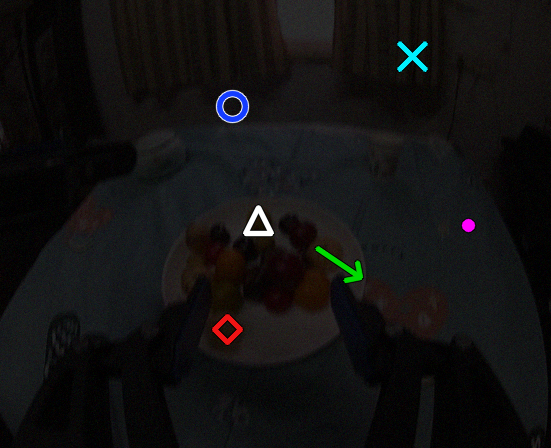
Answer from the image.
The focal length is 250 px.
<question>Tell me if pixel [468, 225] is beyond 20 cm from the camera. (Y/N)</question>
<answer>Y</answer>
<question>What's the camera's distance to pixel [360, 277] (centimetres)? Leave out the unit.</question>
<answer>27.6</answer>
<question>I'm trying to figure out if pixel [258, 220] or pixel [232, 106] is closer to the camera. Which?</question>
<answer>pixel [258, 220]</answer>
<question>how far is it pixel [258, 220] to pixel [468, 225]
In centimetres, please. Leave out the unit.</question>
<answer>34.8</answer>
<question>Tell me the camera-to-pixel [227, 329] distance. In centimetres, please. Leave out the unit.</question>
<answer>23.6</answer>
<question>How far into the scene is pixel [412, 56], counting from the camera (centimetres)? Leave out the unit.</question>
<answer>64.4</answer>
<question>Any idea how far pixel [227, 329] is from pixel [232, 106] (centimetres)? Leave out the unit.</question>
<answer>112.4</answer>
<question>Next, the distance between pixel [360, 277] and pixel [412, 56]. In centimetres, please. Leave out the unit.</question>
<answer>84.4</answer>
